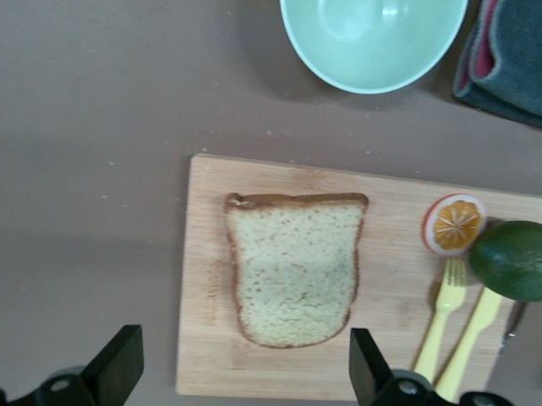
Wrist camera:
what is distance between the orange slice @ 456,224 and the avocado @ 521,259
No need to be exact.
About 6 cm
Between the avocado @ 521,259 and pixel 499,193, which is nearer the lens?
The avocado @ 521,259
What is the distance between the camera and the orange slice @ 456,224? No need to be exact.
About 31 cm
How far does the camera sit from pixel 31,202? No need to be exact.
About 29 cm
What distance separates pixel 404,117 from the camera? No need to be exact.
About 30 cm
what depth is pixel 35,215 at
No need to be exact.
About 29 cm
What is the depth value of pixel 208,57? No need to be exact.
About 27 cm
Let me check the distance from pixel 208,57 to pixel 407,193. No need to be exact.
About 20 cm
